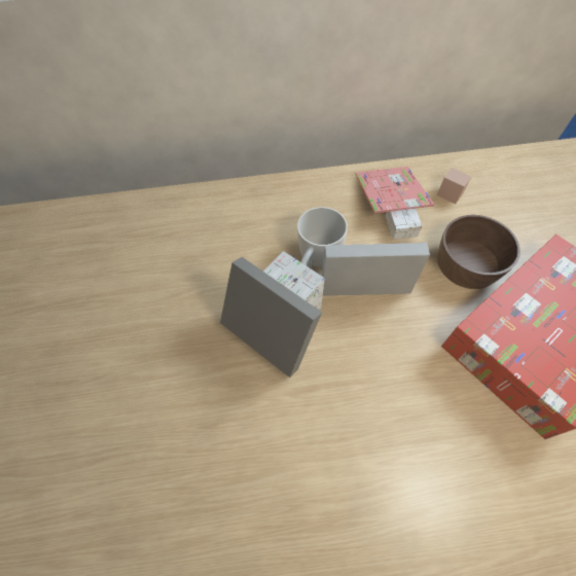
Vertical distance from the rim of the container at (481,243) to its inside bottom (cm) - 5.4 cm
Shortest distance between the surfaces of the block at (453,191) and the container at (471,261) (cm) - 7.5 cm
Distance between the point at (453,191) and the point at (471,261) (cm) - 14.3 cm
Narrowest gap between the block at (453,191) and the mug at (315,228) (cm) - 22.3 cm
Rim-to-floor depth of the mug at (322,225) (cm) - 6.6 cm
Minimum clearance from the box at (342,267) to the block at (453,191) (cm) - 20.7 cm
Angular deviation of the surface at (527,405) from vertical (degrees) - 0 degrees
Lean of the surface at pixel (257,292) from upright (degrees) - 24 degrees
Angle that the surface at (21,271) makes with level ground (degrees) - 0 degrees
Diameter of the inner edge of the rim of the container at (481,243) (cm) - 11.3 cm
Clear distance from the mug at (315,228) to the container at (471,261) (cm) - 15.6 cm
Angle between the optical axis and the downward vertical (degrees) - 30 degrees
